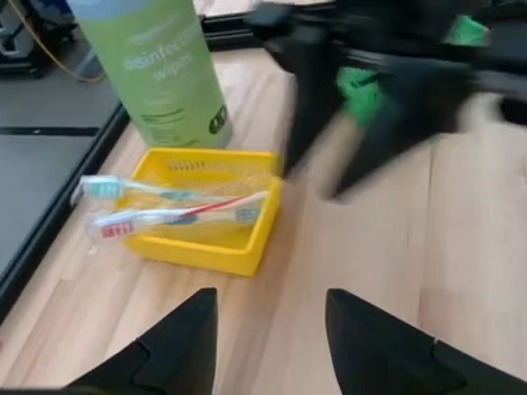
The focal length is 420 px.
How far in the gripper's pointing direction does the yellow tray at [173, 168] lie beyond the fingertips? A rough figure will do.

Approximately 14 in.

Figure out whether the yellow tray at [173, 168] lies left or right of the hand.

That's left.

